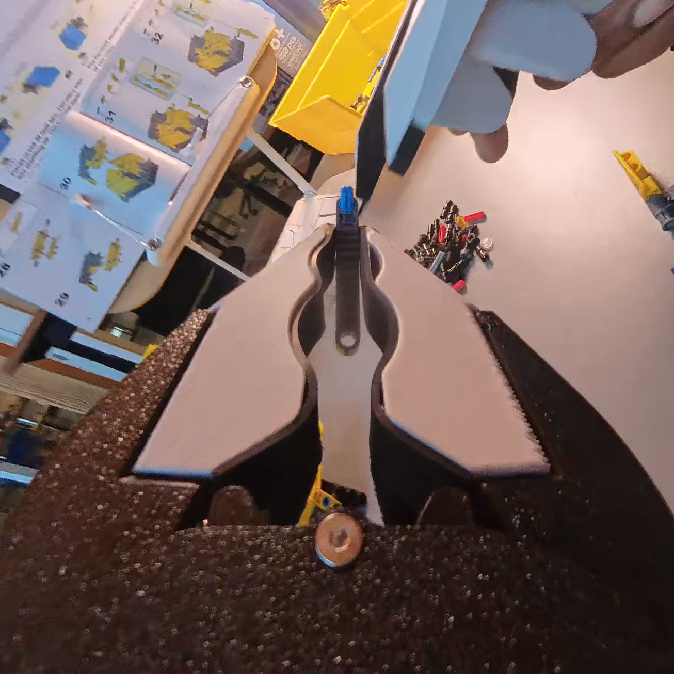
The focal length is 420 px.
### Is pixel (544,250) less than 40 centimetres out from the lens?
yes

### Can you tell how far pixel (248,258) is from the camera, in centimetres?
Roughly 370.6 centimetres from the viewpoint.

### What distance is pixel (452,45) from the camera at, in centimetres?
Maybe 10.4 centimetres.

### Estimate the camera's range to pixel (231,5). [centimetres]
Close to 39.1 centimetres.

### How much deeper does pixel (655,394) sit in the image than pixel (101,474), in centimetres?
Around 9.1 centimetres, I think.

